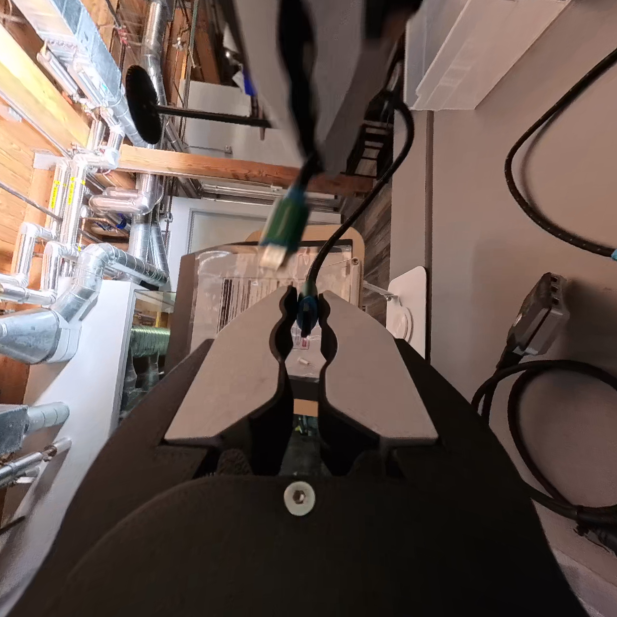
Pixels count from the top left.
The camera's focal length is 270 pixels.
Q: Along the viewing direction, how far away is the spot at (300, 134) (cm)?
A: Looks like 13.8cm.
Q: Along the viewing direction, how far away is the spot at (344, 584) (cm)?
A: Looks like 4.0cm.
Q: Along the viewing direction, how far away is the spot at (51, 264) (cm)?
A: Looks like 221.7cm.
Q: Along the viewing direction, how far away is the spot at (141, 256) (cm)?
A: Looks like 321.8cm.
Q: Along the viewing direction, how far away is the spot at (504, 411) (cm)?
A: Looks like 30.2cm.
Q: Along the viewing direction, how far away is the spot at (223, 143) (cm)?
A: Looks like 501.9cm.
